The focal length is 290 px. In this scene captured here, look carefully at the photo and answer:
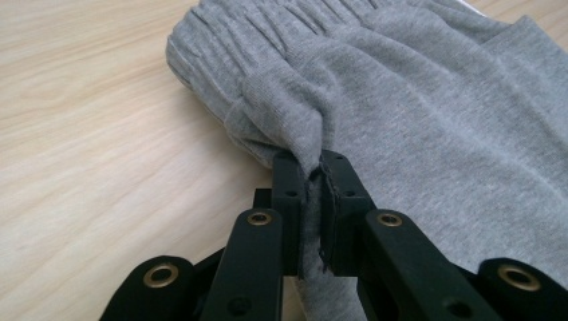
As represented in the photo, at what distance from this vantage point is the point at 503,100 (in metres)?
0.165

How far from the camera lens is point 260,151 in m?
0.112

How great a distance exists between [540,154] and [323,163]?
0.438 ft

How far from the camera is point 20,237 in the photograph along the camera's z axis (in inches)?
4.30

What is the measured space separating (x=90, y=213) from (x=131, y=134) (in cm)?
3.8

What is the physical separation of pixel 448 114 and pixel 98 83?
0.179 meters

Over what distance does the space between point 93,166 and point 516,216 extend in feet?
0.601

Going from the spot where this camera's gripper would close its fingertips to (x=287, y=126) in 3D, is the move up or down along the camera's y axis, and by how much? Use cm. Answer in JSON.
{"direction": "up", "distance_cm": 1.9}

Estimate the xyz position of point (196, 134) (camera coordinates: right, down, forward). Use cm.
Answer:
(-4.1, -1.2, 13.7)

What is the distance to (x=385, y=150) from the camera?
130 millimetres

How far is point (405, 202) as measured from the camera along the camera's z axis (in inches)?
4.75

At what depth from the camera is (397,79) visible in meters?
0.152

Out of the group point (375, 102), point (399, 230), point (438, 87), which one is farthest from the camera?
point (438, 87)

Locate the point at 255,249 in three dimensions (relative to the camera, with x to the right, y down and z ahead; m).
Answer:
(-0.006, 0.019, 0.062)

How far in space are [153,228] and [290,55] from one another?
9.4 centimetres

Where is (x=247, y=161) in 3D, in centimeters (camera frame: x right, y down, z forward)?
(-1.7, 0.0, 13.5)

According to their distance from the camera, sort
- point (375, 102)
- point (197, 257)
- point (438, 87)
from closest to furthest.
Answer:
point (197, 257)
point (375, 102)
point (438, 87)

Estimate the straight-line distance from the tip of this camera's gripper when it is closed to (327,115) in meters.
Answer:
0.026

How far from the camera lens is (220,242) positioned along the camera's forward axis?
0.120 meters

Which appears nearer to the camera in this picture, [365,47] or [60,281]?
[60,281]

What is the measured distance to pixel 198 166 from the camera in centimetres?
13.1

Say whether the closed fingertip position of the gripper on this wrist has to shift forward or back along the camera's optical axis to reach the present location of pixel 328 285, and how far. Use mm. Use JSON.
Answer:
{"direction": "back", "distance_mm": 22}

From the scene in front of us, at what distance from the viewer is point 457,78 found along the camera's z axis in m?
0.168

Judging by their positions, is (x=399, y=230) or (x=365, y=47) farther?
(x=365, y=47)

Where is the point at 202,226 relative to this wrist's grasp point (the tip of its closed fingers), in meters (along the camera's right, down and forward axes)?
(-0.043, 0.020, 0.008)

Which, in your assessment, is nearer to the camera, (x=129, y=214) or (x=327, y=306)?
(x=327, y=306)

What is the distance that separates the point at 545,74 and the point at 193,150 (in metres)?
0.219
